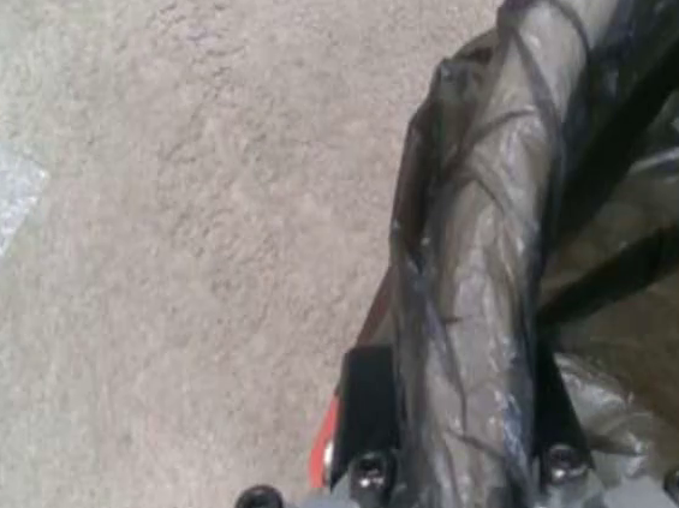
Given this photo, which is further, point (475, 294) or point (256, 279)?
point (256, 279)

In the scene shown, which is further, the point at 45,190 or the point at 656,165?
the point at 45,190

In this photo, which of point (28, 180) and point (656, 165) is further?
point (28, 180)

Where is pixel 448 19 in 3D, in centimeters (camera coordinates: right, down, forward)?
(7.3, -11.5, 39.5)

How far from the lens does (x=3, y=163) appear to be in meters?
0.337

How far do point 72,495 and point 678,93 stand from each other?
0.288m

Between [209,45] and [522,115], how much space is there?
0.284 m

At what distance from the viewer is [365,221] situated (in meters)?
0.349

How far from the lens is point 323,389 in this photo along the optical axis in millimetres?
318

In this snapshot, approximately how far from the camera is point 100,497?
291 mm

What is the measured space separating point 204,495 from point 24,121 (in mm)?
185

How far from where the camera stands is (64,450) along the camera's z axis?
29.5 centimetres

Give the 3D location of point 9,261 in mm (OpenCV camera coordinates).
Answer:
(-170, 4, 319)

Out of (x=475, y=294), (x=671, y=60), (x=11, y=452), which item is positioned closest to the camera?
(x=475, y=294)

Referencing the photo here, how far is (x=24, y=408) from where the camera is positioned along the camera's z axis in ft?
0.979

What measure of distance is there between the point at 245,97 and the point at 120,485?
0.177 m

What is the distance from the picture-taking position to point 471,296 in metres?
0.104

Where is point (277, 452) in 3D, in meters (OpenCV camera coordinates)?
(-0.032, 0.077, 0.306)

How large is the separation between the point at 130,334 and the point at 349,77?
172 mm

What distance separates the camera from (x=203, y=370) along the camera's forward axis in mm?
316

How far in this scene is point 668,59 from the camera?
174 mm

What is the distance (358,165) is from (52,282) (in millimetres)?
173

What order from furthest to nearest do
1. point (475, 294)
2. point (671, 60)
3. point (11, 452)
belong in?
point (11, 452) > point (671, 60) > point (475, 294)
